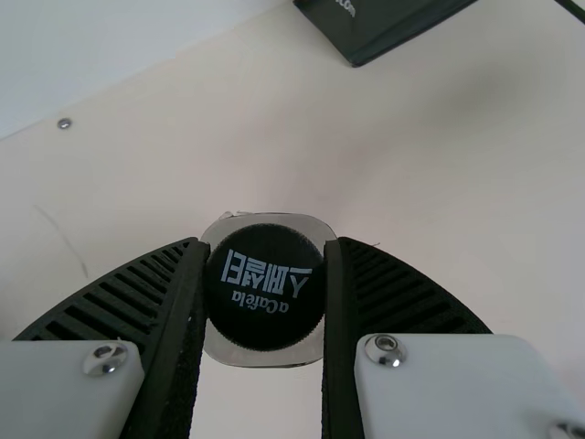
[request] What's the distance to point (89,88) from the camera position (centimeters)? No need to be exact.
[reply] Approximately 40 centimeters
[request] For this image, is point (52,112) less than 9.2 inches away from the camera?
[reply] No
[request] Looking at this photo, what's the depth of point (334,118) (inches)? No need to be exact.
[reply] Approximately 16 inches
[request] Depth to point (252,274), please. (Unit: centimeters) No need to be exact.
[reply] Approximately 11 centimeters
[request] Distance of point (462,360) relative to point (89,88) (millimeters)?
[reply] Approximately 458 millimeters
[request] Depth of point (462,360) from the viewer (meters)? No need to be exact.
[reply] Approximately 0.07 meters
